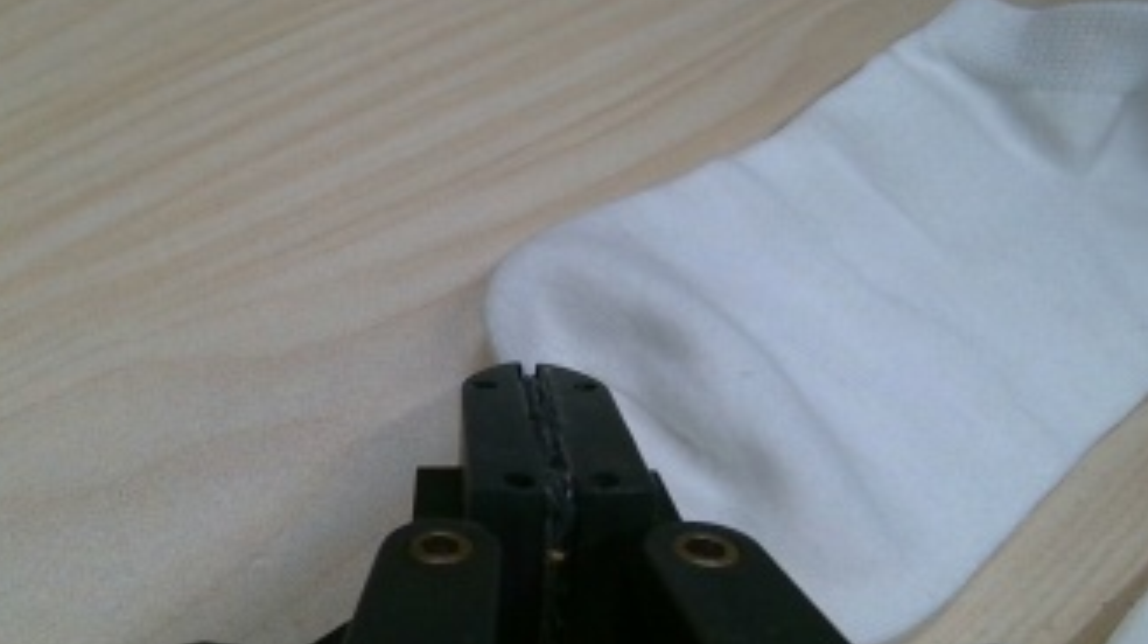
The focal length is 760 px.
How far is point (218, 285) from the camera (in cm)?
12.7
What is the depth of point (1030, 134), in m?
0.16
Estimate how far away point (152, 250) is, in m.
0.13
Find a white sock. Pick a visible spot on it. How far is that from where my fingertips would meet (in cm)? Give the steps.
Where the fingertips would meet: pixel (530, 442), depth ~ 11.4 cm
White sock: pixel (880, 313), depth ~ 13.4 cm
Forward = object depth - fingertip depth = 13.4 - 11.4 = 2.0 cm
Right of the fingertips ~ 6.4 cm
Down from the fingertips ~ -2.2 cm
Total distance = sqrt(forward**2 + right**2 + down**2) = sqrt(2.0**2 + 6.4**2 + (-2.2)**2) = 7.1 cm
